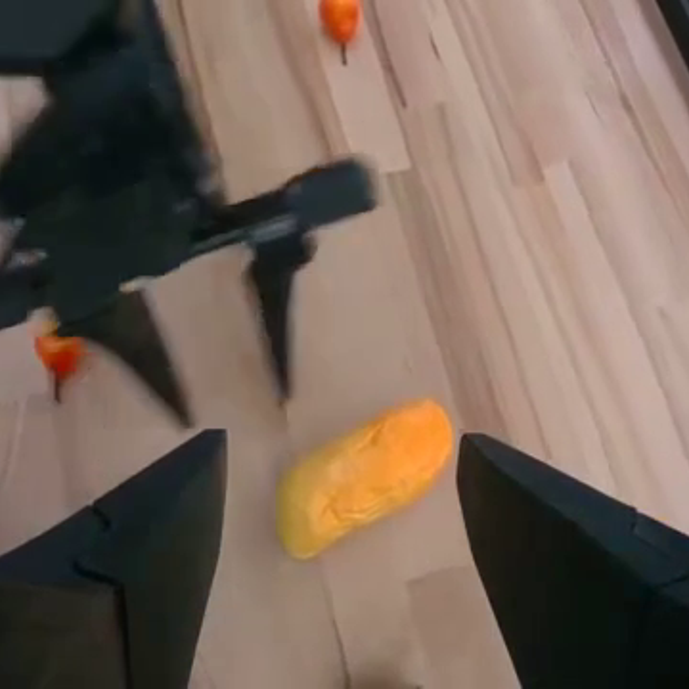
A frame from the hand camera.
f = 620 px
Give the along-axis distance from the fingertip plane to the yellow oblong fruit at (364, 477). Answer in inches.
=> 7.9
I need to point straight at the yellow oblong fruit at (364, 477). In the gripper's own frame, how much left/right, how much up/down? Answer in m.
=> right by 0.026; down by 0.132
